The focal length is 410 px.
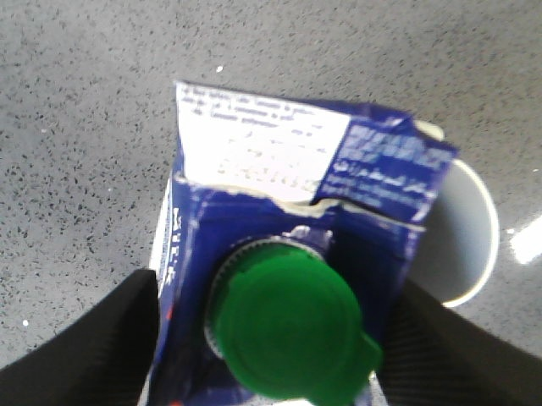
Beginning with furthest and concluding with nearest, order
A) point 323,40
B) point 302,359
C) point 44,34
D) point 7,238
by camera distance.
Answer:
point 323,40 → point 44,34 → point 7,238 → point 302,359

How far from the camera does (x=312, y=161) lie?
95mm

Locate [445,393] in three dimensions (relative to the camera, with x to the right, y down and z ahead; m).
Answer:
(0.031, 0.038, 0.075)

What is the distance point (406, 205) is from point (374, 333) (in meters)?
0.03

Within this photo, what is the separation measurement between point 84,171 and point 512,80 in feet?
1.23

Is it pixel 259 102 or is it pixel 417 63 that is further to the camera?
pixel 417 63

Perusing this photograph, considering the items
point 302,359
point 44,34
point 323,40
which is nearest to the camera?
point 302,359

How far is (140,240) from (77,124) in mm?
85

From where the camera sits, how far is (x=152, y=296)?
0.339ft

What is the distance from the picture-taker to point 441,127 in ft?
1.18

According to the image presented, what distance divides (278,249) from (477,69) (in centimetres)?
36.0

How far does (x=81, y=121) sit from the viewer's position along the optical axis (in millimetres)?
272

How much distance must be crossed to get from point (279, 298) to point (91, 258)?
21.3 centimetres

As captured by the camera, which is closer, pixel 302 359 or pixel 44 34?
pixel 302 359

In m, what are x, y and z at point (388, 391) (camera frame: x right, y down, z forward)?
(0.027, 0.048, 0.098)

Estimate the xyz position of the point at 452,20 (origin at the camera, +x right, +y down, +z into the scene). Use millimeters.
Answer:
(163, -147, 377)

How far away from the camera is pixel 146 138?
0.28 meters

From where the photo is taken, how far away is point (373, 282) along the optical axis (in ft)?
0.32

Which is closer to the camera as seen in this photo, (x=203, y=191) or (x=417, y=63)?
(x=203, y=191)

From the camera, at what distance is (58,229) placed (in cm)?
26.0

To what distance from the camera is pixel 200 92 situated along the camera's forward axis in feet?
0.29

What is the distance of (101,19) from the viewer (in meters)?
0.28

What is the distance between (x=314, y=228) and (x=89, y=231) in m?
0.21
